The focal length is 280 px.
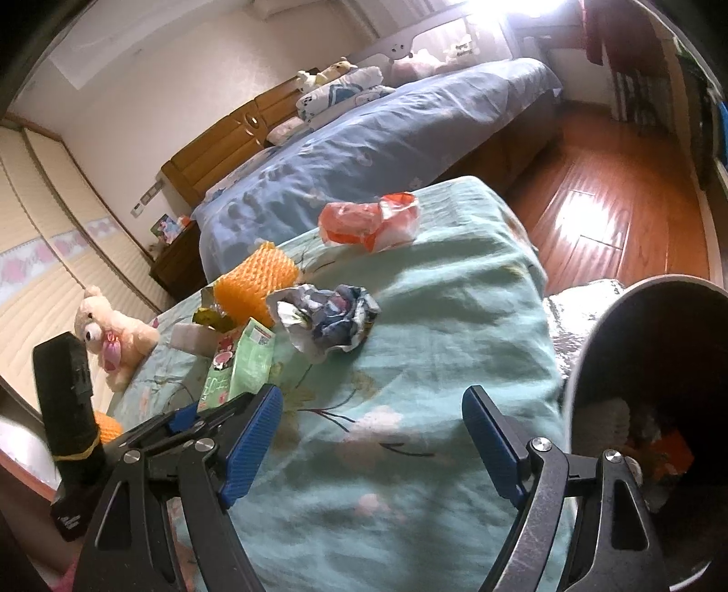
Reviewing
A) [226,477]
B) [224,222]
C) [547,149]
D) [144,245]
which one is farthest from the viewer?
[144,245]

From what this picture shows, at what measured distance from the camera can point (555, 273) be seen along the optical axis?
690 millimetres

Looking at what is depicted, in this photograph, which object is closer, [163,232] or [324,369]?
[324,369]

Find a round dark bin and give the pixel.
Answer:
[614,328]

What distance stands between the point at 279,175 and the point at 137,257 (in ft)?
6.593

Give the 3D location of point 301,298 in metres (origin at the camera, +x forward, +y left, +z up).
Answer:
(0.183, 0.045, 0.010)

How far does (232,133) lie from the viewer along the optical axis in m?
1.825

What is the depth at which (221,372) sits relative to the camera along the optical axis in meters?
0.201

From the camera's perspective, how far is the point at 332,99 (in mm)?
1306

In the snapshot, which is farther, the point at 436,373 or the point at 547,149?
the point at 547,149

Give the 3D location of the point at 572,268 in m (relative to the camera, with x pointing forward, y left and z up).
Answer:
(0.667, -0.596, 0.135)

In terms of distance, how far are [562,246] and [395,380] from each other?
86.3 cm

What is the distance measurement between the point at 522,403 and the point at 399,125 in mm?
671

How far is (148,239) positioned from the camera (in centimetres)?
177.8

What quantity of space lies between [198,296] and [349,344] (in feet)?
1.395

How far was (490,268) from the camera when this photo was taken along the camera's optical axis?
17.1 centimetres

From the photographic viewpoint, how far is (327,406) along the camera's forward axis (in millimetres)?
169

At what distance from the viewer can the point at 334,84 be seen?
49.83 inches
